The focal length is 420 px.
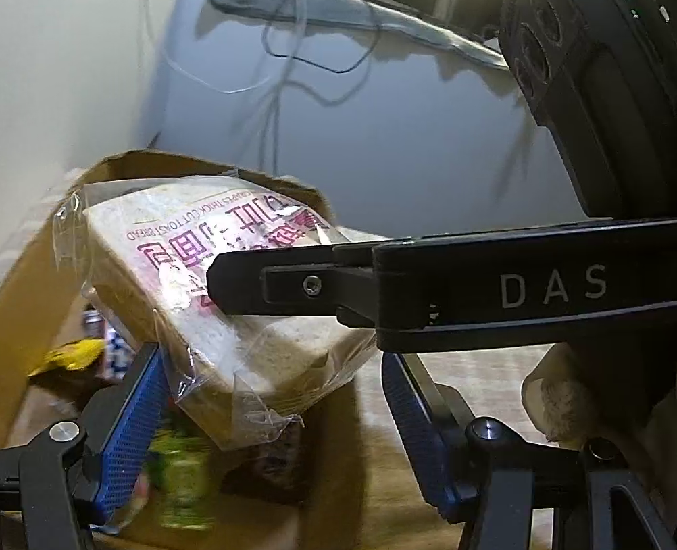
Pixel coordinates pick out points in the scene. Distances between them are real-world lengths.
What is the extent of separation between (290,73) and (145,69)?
0.260m

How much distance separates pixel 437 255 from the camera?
0.071 m

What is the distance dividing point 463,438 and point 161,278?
0.319 feet

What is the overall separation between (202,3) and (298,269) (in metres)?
0.668

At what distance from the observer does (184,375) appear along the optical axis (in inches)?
4.52

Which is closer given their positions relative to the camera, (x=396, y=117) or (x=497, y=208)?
(x=396, y=117)

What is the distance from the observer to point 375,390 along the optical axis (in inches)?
10.62

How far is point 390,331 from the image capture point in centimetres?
7.6

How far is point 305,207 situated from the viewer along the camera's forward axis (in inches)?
6.43

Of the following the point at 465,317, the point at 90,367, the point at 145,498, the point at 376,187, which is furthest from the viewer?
the point at 376,187

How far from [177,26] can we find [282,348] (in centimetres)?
67.1

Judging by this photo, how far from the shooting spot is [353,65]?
0.660 m

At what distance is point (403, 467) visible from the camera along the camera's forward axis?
0.232m

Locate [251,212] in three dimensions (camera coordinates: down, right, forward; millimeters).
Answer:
(-23, -33, 153)

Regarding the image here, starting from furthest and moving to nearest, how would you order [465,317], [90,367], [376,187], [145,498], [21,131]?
1. [376,187]
2. [21,131]
3. [90,367]
4. [145,498]
5. [465,317]

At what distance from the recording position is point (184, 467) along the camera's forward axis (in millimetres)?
173

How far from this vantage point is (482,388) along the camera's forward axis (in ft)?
0.995

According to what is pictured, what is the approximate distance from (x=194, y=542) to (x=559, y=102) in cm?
22.2

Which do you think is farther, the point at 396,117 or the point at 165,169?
the point at 396,117

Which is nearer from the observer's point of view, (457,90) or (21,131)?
(21,131)

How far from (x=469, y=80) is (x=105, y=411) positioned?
30.88 inches

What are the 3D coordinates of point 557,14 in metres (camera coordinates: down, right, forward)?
(-0.063, 0.059, 0.080)

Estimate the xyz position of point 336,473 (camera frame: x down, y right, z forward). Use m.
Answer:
(0.088, 0.001, 0.170)
